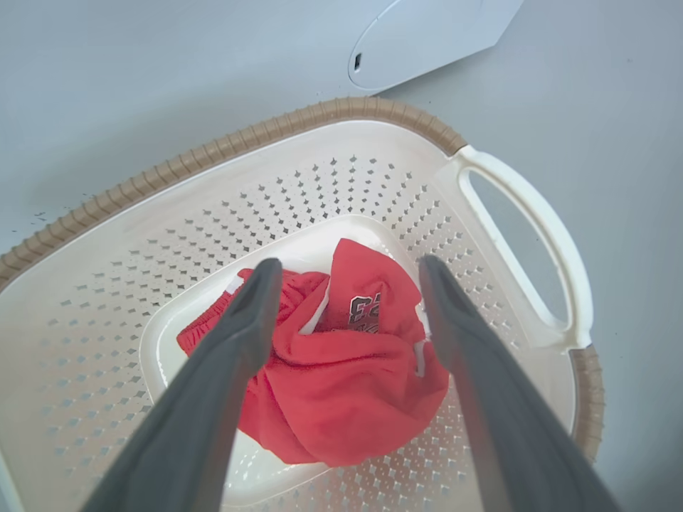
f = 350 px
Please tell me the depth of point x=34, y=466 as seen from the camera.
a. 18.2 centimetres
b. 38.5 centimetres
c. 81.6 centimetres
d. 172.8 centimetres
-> a
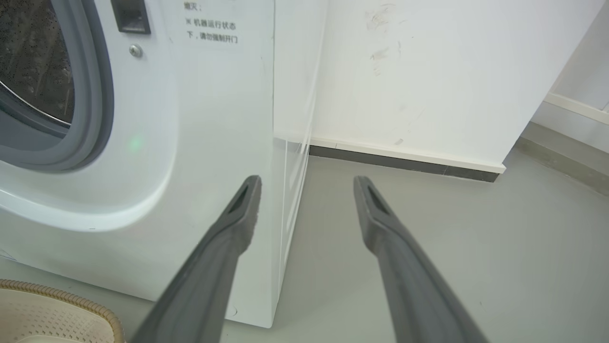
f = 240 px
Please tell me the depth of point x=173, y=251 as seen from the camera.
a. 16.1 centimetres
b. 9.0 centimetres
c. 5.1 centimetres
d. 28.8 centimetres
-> d
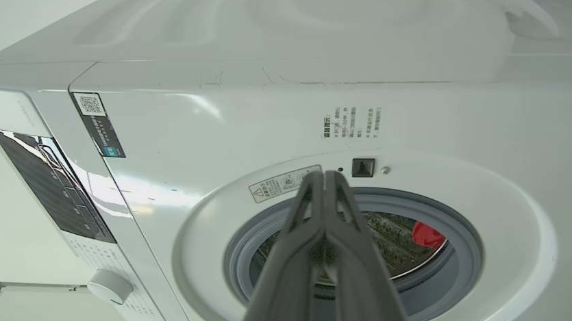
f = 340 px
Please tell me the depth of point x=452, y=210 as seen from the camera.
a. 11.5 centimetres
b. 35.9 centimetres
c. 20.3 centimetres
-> b
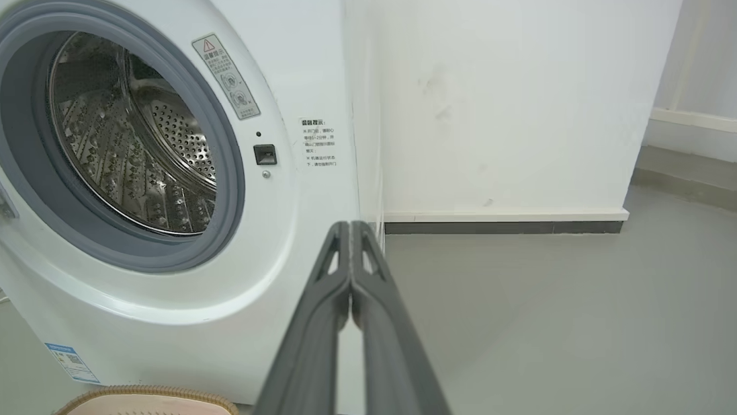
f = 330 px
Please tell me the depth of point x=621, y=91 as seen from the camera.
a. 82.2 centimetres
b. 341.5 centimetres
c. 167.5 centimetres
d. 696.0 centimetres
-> a
